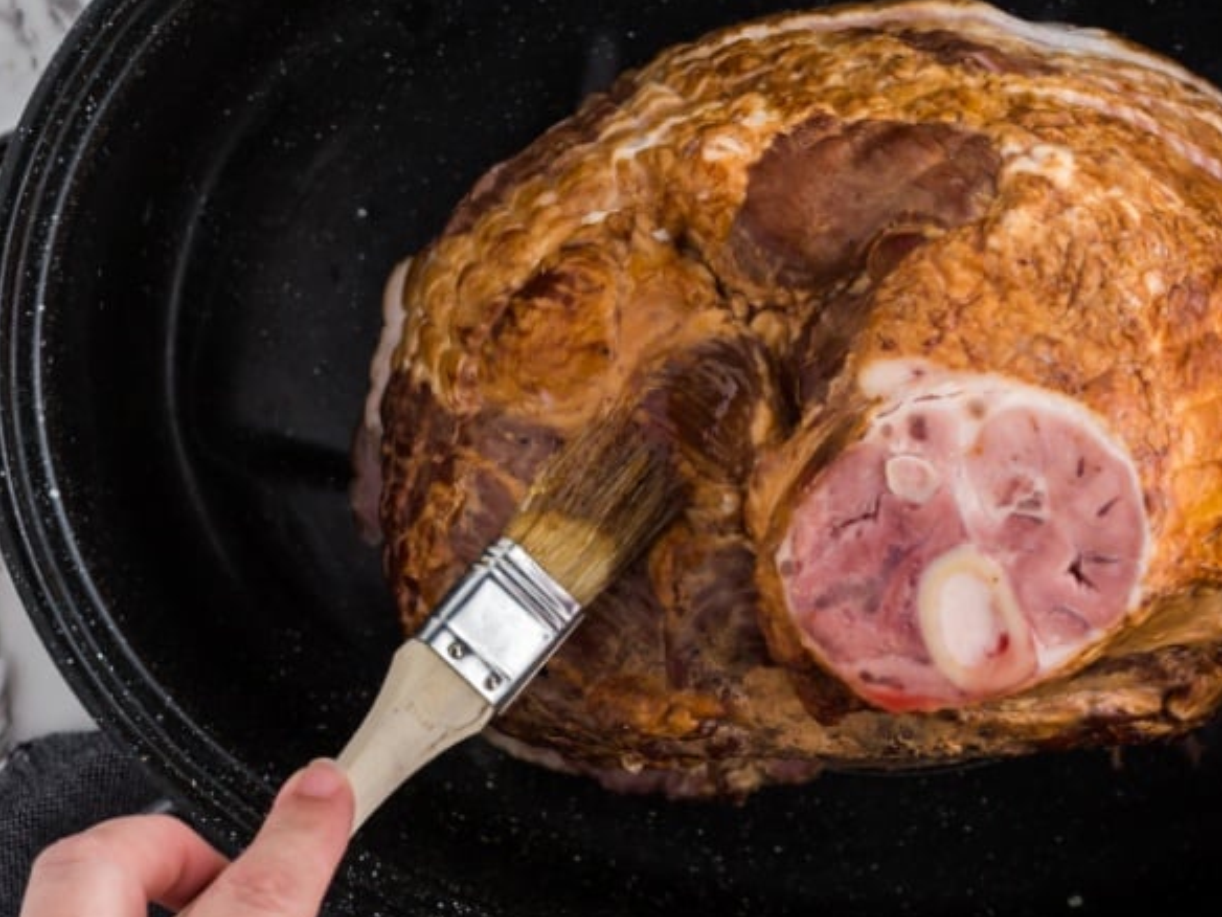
Physically, the brush bristle is about 60 mm in length.
Width-wise, the brush bristle comes in at 30 mm.
